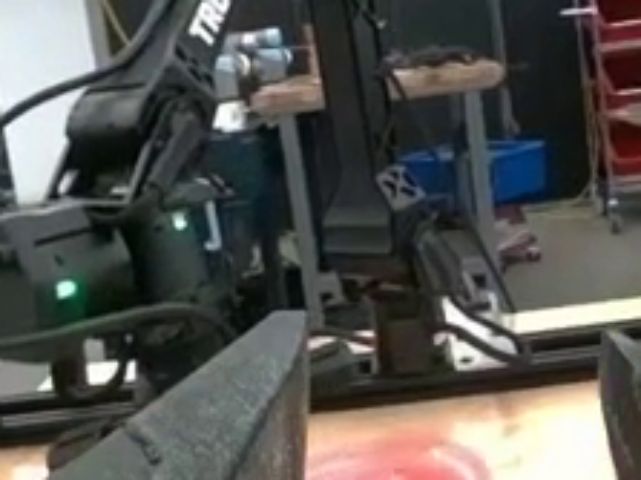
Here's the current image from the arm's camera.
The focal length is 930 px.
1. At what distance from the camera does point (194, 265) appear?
I'd say 0.52 m.
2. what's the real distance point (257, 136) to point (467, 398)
Estimated: 2.06 m.
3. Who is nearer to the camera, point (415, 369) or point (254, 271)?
Point (415, 369) is closer.
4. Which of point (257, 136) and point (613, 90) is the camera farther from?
Probably point (613, 90).
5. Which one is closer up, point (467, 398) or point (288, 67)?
Closer: point (467, 398)
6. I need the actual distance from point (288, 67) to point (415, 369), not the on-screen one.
Roughly 2.60 m.
